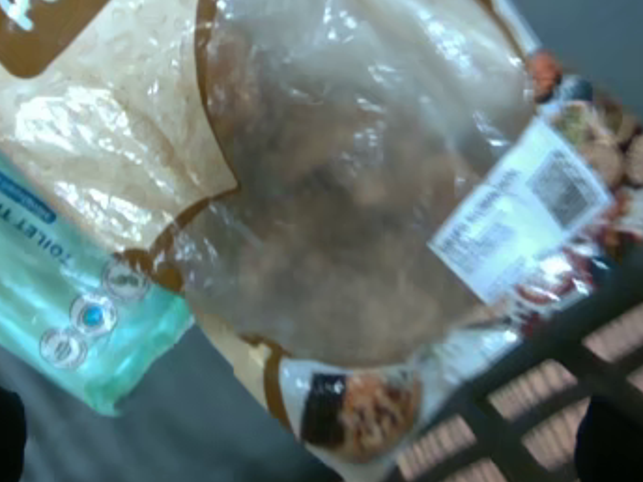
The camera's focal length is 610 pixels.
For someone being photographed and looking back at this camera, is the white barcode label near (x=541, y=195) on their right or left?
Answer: left
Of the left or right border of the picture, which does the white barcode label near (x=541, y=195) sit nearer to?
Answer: right
